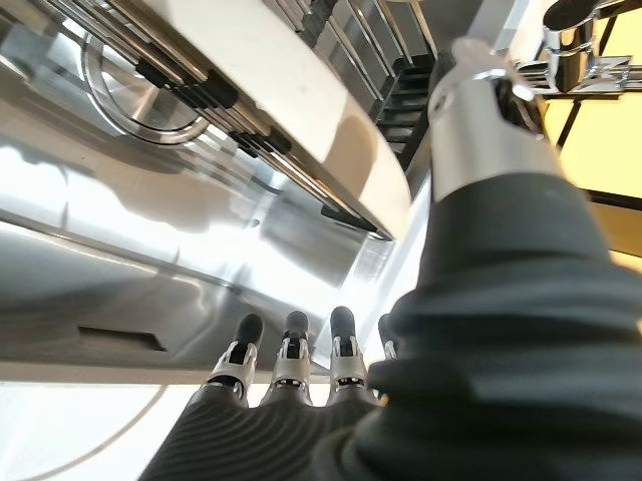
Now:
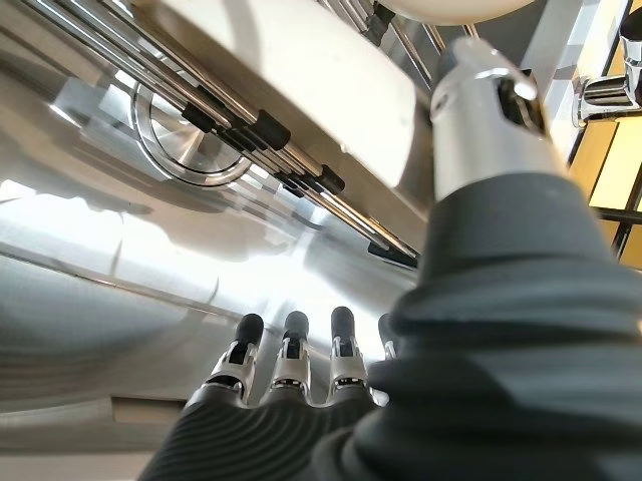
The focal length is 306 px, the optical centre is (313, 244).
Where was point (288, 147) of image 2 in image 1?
[237, 107]
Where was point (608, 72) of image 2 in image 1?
[539, 57]
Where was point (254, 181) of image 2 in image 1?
[212, 142]
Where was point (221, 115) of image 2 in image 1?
[173, 72]
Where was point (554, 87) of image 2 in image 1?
hidden
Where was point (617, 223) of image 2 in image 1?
hidden
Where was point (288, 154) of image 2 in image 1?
[237, 114]
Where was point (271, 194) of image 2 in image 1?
[230, 157]
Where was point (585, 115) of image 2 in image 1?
hidden
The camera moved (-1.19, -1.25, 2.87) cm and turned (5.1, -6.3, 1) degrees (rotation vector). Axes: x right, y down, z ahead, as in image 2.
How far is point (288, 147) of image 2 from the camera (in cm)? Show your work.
Match in image 1: (237, 107)
Lens distortion: small
With the camera's turn undone = (237, 107) rotated by (-5.1, 6.3, -1) degrees = (272, 142)
Parallax in x = 272 − 288 = -16 px
Pixels from centre = 272 − 313 = -41 px
Depth = (focal length × move right − pixels from centre × move ahead) / parallax = (306 × (-1.19) − (-41) × 2.87) / (-16) = (-364.14 − (-117.67)) / (-16) = -246.47 / (-16) = 15.4 cm
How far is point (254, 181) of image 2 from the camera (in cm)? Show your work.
Match in image 1: (212, 142)
Lens distortion: small
With the camera's turn undone = (212, 142) rotated by (-5.1, 6.3, -1) degrees = (249, 175)
Parallax in y = 175 − 181 = -6 px, too small to triangulate
Estimated depth ≈ 37.5 cm
